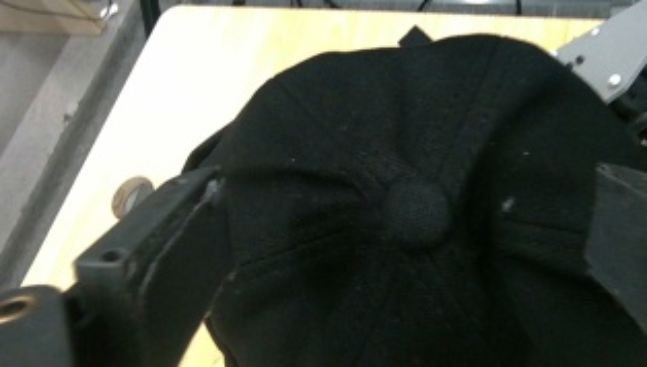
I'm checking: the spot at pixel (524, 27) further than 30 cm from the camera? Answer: yes
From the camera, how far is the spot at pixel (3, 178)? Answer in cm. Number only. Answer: 143.5
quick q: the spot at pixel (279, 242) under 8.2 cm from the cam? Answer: no
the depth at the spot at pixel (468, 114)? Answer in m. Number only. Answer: 0.116
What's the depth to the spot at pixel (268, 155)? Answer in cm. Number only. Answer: 13.2
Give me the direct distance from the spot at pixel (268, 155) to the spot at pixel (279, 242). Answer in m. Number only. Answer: 0.025
